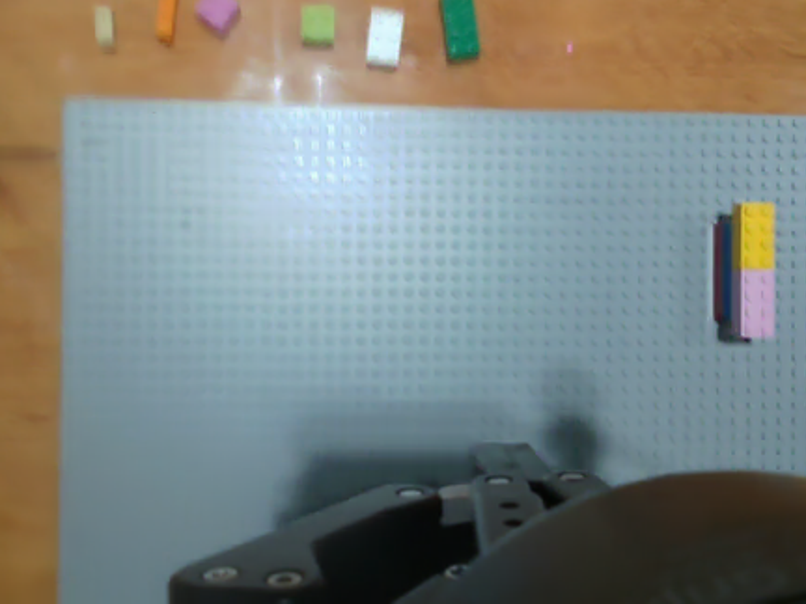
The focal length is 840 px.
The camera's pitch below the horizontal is 84 deg.
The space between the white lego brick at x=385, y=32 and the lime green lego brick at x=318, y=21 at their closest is 1.7 centimeters.
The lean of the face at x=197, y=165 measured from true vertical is 90 deg.
